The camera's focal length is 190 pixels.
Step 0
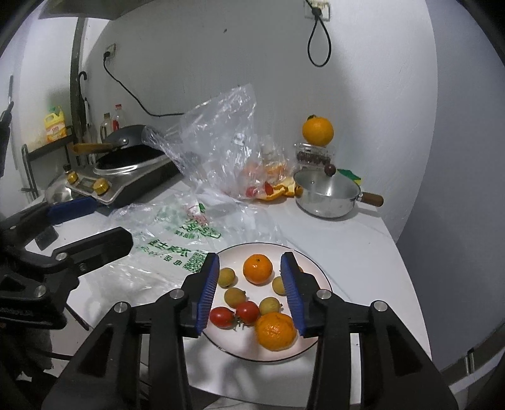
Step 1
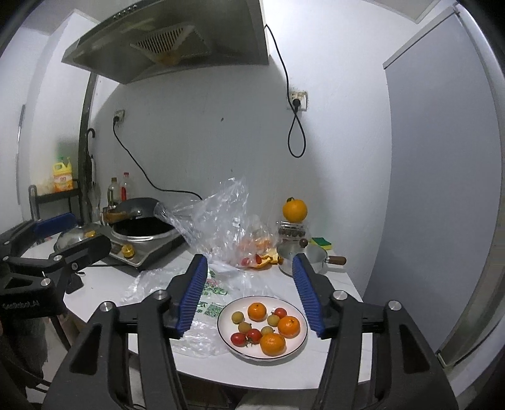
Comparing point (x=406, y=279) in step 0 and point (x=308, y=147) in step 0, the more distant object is point (x=308, y=147) in step 0.
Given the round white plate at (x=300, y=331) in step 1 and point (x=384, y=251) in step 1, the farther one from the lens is point (x=384, y=251) in step 1.
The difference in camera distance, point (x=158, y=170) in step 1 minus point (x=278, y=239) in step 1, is 18.9 centimetres.
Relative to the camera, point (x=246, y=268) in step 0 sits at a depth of 25.0 centimetres.
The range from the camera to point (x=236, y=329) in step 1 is 33.3 centimetres.
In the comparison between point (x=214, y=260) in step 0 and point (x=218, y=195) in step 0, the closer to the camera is point (x=214, y=260) in step 0.
